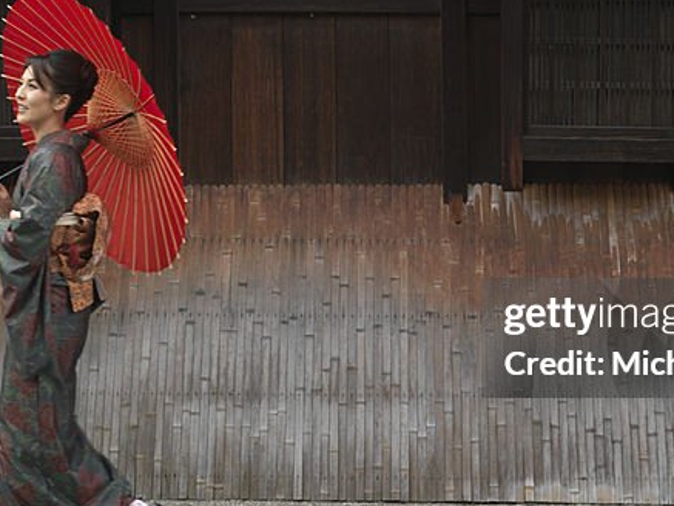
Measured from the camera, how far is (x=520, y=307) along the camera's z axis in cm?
819

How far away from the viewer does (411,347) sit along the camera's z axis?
8081 millimetres

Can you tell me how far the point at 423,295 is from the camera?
26.8ft

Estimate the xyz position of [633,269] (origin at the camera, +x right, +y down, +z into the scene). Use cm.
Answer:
(174, 9, 825)

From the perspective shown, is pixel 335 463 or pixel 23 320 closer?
pixel 23 320

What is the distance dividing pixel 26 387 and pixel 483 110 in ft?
11.3

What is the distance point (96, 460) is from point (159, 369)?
1.63 metres

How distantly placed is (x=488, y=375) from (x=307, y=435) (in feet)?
3.57

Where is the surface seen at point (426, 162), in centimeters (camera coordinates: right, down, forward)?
(54, -55, 845)

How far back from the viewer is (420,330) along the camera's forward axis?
8.11 meters

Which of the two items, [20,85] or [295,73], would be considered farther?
[295,73]

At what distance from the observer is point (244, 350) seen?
809cm

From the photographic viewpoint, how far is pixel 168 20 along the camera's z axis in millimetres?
8352

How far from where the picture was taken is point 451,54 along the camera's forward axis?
8.27 m

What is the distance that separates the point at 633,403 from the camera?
26.4 feet

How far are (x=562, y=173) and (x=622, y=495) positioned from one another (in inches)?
75.9

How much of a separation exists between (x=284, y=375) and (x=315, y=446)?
1.44ft

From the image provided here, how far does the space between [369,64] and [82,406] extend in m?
2.63

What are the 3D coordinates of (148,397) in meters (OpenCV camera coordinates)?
(-1.08, 0.82, 8.04)

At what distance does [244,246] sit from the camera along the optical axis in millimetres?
8317

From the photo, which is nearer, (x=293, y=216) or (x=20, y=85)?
(x=20, y=85)
